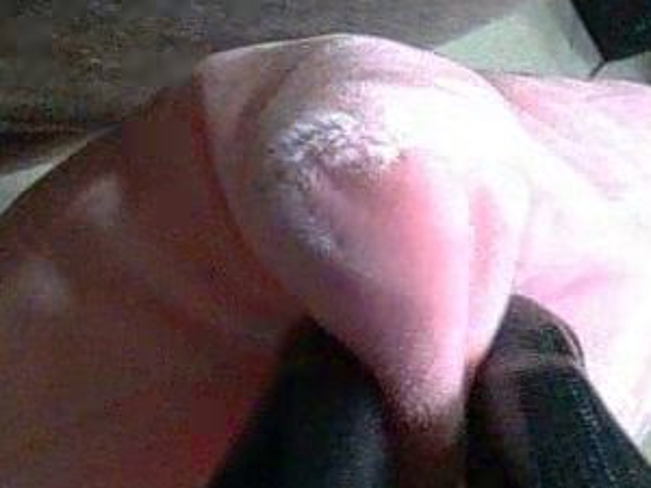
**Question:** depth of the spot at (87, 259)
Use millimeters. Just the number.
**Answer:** 131

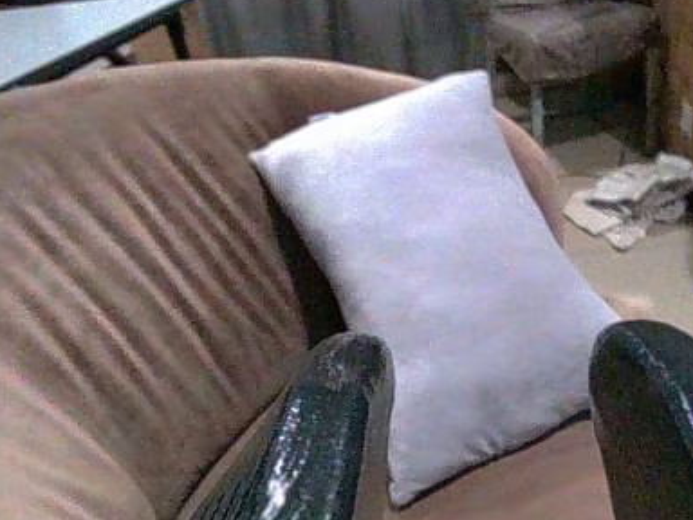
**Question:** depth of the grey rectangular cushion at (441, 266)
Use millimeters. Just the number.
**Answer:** 676

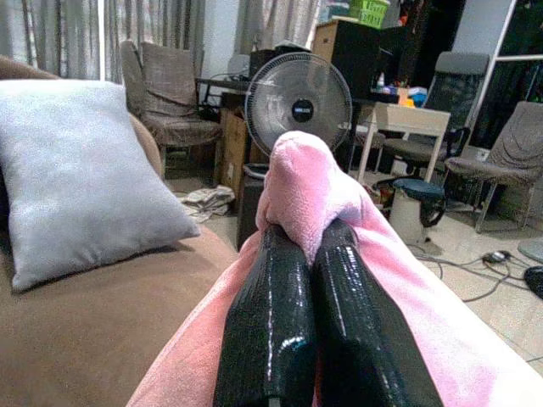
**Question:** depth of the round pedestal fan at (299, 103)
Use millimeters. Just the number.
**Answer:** 1426

